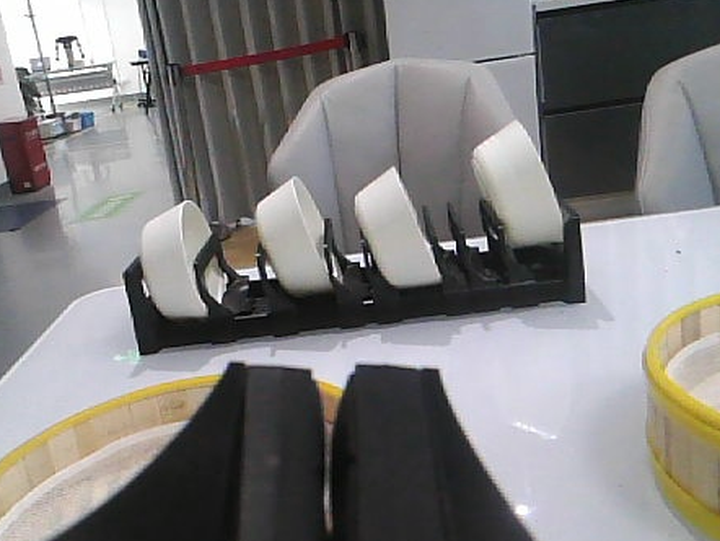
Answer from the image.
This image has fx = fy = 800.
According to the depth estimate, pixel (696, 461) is 40 centimetres from the camera.
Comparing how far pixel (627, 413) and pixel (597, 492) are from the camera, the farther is pixel (627, 413).
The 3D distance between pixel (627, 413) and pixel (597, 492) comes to 9 centimetres.
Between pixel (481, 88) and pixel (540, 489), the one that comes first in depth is pixel (540, 489).
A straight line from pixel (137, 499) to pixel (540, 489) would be 40 centimetres long.
